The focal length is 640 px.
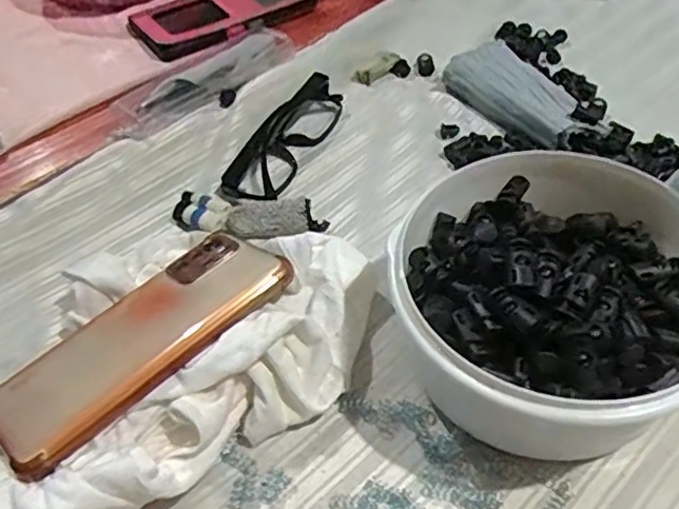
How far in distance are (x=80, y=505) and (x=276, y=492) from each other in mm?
89

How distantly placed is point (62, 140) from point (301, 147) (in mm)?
192

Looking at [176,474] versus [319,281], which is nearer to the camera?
[176,474]

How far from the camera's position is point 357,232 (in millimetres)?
424

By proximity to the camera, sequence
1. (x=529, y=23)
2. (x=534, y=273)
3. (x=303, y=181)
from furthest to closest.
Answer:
(x=529, y=23)
(x=303, y=181)
(x=534, y=273)

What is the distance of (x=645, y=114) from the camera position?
495 mm

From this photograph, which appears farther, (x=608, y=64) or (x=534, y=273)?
(x=608, y=64)

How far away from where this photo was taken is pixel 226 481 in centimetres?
31.3

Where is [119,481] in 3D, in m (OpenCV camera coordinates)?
(-0.096, 0.100, 0.276)

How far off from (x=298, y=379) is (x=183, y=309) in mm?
72

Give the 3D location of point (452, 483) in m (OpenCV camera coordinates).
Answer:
(0.056, 0.112, 0.304)

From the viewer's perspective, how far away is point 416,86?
21.10 inches

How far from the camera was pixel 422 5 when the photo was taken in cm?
62.6

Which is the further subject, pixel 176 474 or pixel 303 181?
pixel 303 181

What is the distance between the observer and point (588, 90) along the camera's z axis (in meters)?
0.50

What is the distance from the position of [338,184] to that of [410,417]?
192mm

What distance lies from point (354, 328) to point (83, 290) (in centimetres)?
15.6

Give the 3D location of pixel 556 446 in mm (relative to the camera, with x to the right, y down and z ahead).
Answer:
(111, 99, 317)

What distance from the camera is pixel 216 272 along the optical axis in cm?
35.4

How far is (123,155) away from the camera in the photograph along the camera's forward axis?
0.48 metres

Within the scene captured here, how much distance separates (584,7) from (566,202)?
1.141 ft

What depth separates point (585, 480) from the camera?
0.30m

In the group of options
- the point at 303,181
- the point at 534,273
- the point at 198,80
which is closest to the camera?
the point at 534,273
